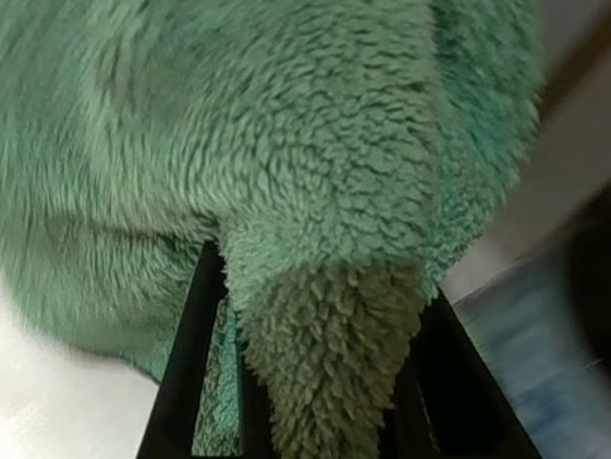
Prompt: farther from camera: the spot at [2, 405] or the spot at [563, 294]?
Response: The more distant is the spot at [2, 405].

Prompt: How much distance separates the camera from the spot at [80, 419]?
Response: The depth is 196 mm.

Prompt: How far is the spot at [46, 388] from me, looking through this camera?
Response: It's roughly 198 mm from the lens.

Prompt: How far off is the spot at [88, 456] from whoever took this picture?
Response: Estimated at 191 mm.

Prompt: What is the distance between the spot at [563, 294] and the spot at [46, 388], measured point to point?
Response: It comes to 144 mm.

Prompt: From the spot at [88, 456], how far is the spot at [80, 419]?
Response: Estimated: 11 mm.

